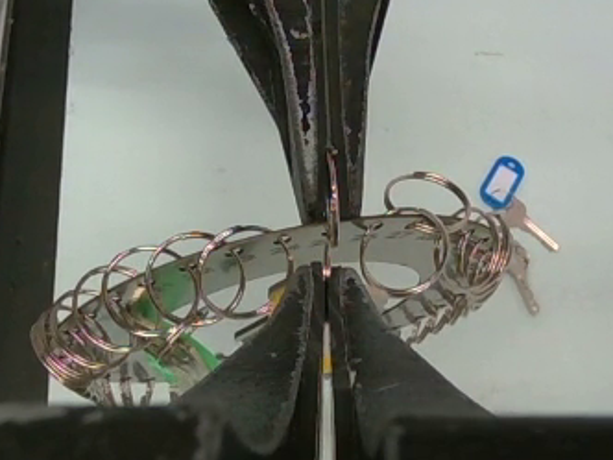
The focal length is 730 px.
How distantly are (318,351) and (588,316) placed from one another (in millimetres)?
425

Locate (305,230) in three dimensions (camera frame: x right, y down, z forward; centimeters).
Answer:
(0.0, 0.0, 16.6)

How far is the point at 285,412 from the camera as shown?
7.7cm

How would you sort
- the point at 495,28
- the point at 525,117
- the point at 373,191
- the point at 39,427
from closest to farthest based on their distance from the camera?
1. the point at 39,427
2. the point at 373,191
3. the point at 525,117
4. the point at 495,28

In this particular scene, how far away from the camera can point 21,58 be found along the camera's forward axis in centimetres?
47.7

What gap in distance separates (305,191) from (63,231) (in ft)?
0.977

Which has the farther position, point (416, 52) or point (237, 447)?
point (416, 52)

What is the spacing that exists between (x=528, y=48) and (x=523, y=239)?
7.01 inches

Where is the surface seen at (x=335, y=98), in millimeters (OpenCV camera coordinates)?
(6, -29, 156)

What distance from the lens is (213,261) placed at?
0.160 m

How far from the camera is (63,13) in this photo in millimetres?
497

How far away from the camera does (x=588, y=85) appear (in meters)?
0.576

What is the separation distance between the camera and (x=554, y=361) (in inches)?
18.09

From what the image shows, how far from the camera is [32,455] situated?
0.034 meters

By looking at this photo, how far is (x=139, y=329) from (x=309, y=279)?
0.053 metres

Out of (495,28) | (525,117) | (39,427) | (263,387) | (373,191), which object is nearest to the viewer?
(39,427)

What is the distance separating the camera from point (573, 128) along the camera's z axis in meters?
0.552

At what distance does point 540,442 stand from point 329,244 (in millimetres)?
132

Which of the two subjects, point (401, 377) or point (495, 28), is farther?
point (495, 28)

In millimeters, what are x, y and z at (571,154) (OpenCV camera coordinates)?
(202, -58, 540)

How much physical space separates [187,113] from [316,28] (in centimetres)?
33.9

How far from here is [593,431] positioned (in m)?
0.034
